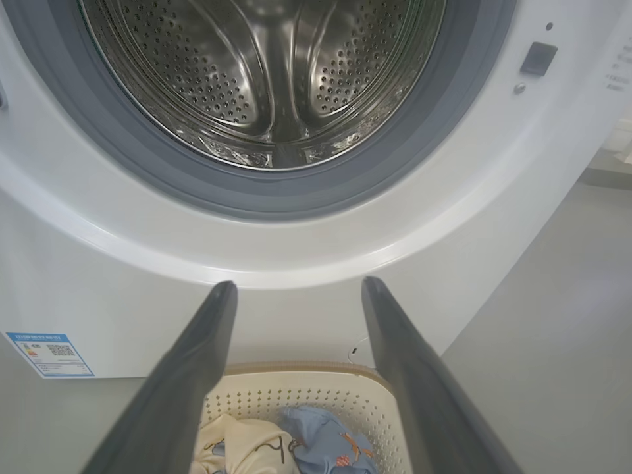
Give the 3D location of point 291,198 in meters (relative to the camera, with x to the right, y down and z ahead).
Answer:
(-0.022, -0.035, 0.294)

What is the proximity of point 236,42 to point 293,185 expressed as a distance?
1.041 feet

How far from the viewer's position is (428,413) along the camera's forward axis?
64mm

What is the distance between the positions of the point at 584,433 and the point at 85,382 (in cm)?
73.3

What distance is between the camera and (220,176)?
0.292 meters

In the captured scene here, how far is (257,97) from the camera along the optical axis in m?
0.522

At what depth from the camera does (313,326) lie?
40.3 cm

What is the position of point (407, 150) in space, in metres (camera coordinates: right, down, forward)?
(0.077, -0.073, 0.274)

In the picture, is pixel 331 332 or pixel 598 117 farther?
pixel 331 332

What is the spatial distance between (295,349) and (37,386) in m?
0.357

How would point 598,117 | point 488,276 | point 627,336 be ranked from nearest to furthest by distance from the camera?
point 598,117, point 488,276, point 627,336

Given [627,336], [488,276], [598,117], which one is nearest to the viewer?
[598,117]

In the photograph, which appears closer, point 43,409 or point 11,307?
point 11,307

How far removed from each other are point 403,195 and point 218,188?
16.8 centimetres

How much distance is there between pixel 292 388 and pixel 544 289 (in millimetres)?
627

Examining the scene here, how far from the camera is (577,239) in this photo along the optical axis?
0.885 meters

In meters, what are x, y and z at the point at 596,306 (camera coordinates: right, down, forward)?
(0.605, 0.151, 0.700)

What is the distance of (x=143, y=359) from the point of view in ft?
1.332

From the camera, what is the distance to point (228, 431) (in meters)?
0.345

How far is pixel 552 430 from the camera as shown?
48.2 cm

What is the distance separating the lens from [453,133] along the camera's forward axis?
26.9cm

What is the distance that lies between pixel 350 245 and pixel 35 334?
14.32 inches

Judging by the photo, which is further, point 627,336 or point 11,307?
point 627,336
